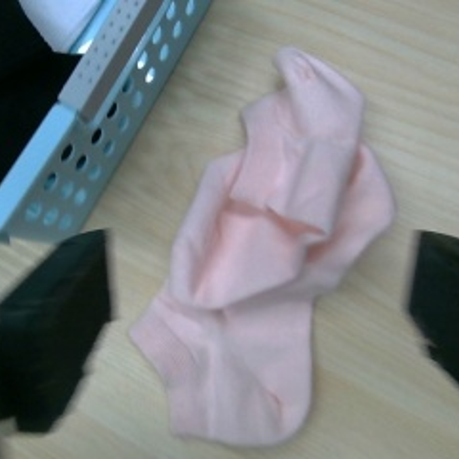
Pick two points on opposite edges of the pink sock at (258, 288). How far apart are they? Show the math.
Real span ≈ 20.1 cm
Endpoints: (190, 436), (351, 87)
Span in pixels = √((351 - 190)² + (436 - 87)²) = 384 px
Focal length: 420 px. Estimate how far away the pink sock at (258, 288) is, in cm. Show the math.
Depth = focal length · real span / span in pixels = 420 · 20.1 / 384 = 22.0 cm
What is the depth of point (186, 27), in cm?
22.8
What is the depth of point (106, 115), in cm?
19.6
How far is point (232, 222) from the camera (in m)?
0.224
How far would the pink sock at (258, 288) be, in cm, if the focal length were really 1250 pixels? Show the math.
Depth = focal length · real span / span in pixels = 1250 · 20.1 / 384 = 65.4 cm
